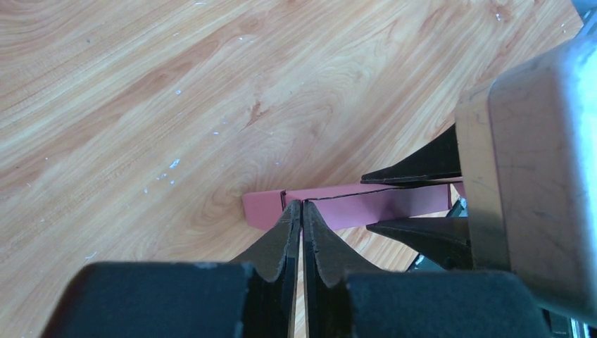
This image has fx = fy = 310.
<question>Which is farther away in this picture, the spot at pixel column 460, row 70 or the spot at pixel column 332, row 90? Answer in a sentence.</question>
<answer>Of the spot at pixel column 460, row 70 and the spot at pixel column 332, row 90, the more distant from the viewpoint is the spot at pixel column 460, row 70.</answer>
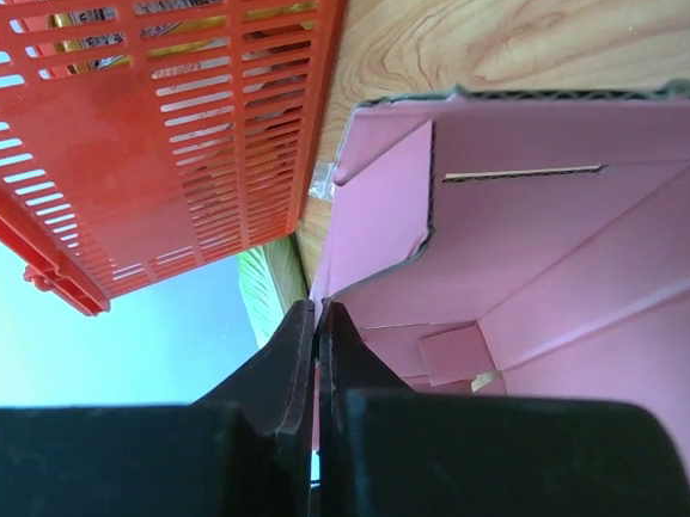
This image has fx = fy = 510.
<question>Which is farther away in this picture, the spot at pixel column 139, row 264 or the spot at pixel column 672, row 207? Answer in a sentence.</question>
<answer>Of the spot at pixel column 139, row 264 and the spot at pixel column 672, row 207, the more distant from the viewpoint is the spot at pixel column 139, row 264.</answer>
